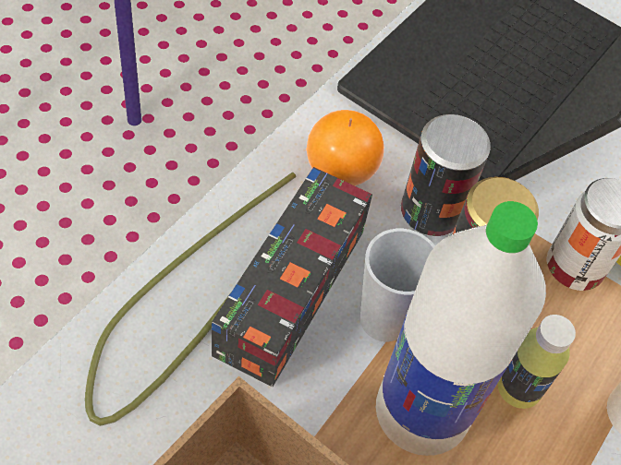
the can at (444, 173) depth value - 0.879 m
closer to viewer the surface at (505, 131) vs the box at (289, 277) - the box at (289, 277)
the cup at (396, 271) observed depth - 0.884 m
the jar at (595, 233) distance from viewpoint - 0.867 m
the cup at (396, 271) to the box at (289, 277) dist - 0.105 m
